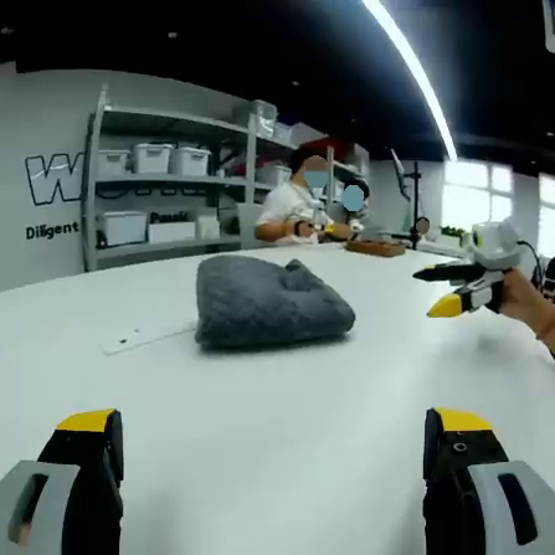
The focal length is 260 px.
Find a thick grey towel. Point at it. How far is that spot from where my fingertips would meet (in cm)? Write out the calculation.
Where the fingertips would meet: pixel (265, 399), depth ≈ 12.4 cm
Thick grey towel: pixel (253, 301), depth ≈ 30.2 cm
Ahead = object depth - fingertip depth = 30.2 - 12.4 = 17.8 cm
Right of the fingertips ≈ -1.7 cm
Down from the fingertips ≈ -4.6 cm
Straight-line distance = sqrt(ahead^2 + right^2 + down^2) = sqrt(17.8^2 + (-1.7)^2 + (-4.6)^2) = 18.5 cm
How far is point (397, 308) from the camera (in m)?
0.47
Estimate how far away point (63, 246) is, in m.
1.80
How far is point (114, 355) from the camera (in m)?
0.27
